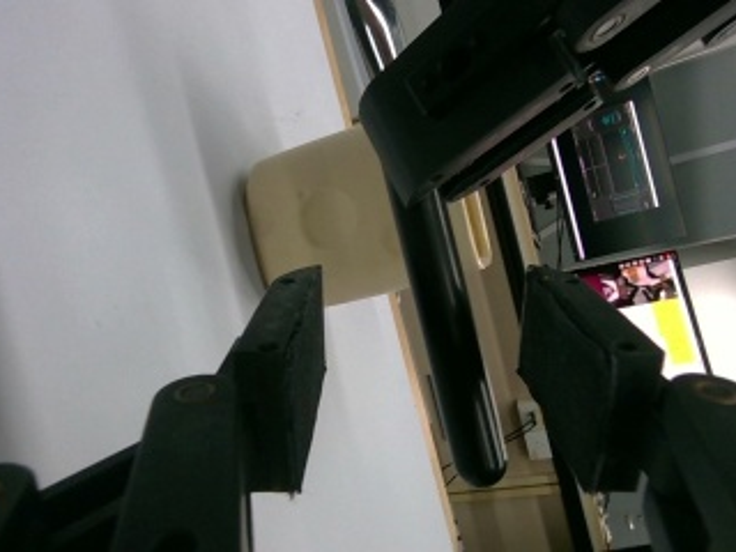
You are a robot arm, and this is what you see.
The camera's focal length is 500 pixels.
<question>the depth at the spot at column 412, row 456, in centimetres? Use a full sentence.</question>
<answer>Relative to the camera, the spot at column 412, row 456 sits at a depth of 41.2 cm.</answer>
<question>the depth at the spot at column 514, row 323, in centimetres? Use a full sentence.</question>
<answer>Relative to the camera, the spot at column 514, row 323 sits at a depth of 140.8 cm.</answer>
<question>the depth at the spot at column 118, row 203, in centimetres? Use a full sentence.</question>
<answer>Relative to the camera, the spot at column 118, row 203 sits at a depth of 18.0 cm.</answer>
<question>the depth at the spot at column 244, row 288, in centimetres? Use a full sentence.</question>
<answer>Relative to the camera, the spot at column 244, row 288 sits at a depth of 24.2 cm.</answer>
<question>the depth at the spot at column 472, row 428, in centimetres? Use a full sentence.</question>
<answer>Relative to the camera, the spot at column 472, row 428 sits at a depth of 10.5 cm.</answer>
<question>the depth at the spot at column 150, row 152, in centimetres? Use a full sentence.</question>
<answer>Relative to the camera, the spot at column 150, row 152 sits at a depth of 20.2 cm.</answer>
